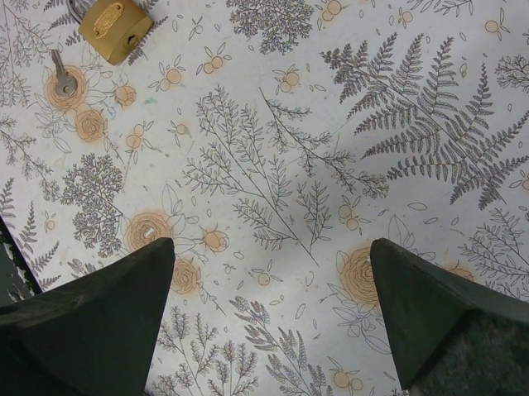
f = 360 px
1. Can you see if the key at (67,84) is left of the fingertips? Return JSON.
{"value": true}
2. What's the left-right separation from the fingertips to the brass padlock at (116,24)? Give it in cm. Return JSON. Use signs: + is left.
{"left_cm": 12}
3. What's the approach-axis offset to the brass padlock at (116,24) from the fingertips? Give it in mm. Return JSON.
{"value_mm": 199}
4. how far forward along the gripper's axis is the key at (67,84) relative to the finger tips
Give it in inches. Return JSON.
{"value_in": 7}
